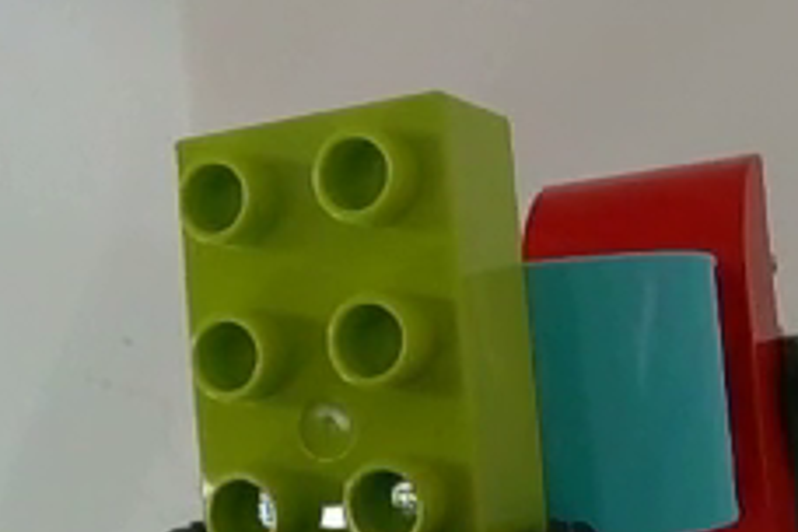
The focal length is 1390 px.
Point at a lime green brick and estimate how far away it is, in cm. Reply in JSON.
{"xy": [348, 236], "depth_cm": 13.5}
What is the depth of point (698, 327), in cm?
16.1
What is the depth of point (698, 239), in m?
0.182
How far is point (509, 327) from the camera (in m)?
0.142
